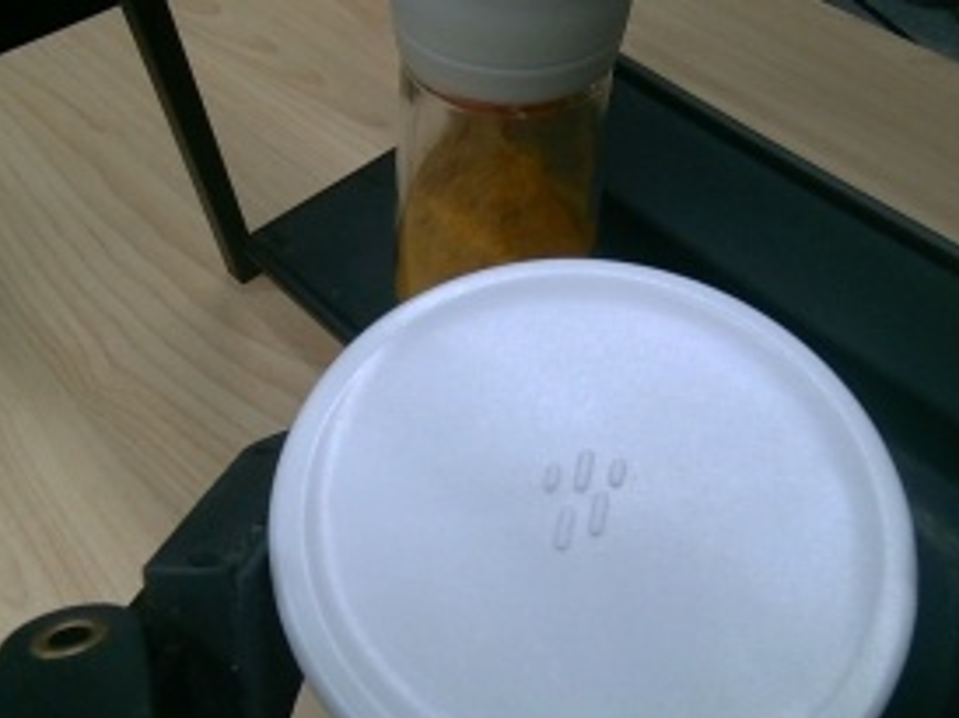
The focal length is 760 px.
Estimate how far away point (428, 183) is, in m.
0.201
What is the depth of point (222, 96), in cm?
35.9
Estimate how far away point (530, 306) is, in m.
0.070
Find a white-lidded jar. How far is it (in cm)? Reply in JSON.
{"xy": [498, 187], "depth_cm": 19.3}
